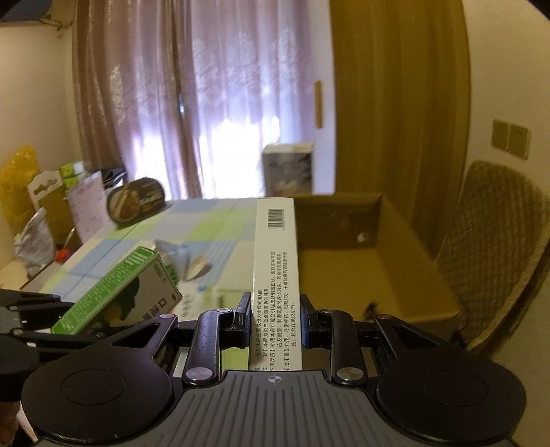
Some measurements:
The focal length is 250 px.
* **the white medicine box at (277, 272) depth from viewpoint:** 131 mm
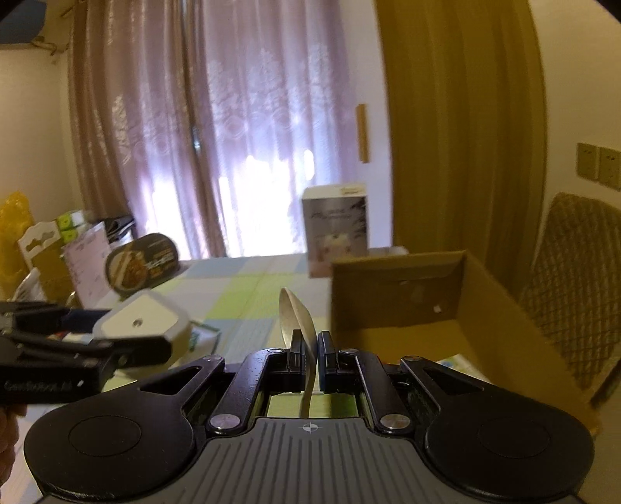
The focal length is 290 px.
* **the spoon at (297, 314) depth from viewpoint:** 145 mm
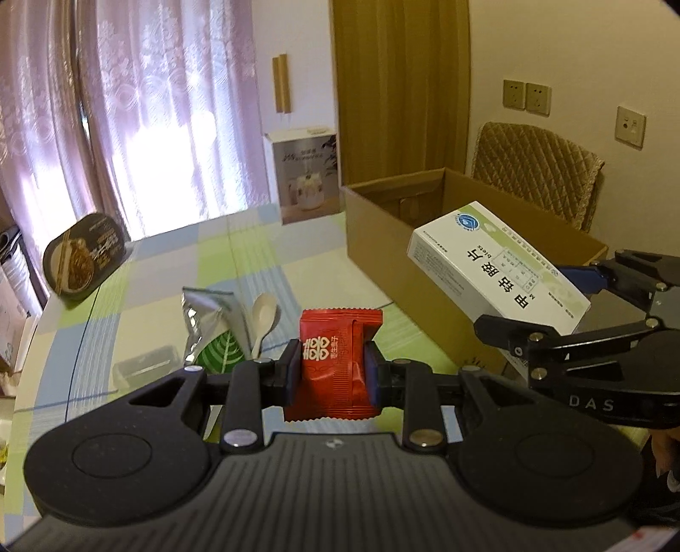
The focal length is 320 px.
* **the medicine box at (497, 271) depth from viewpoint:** 177 mm
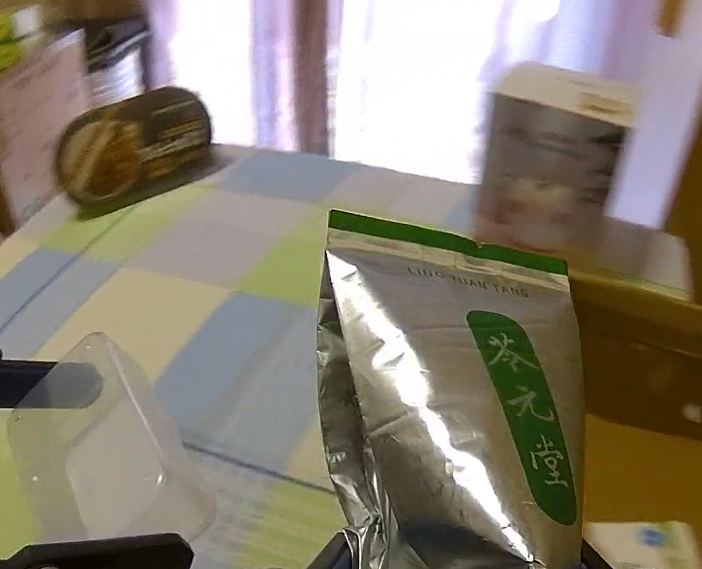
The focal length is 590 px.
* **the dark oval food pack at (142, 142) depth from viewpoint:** 694 mm
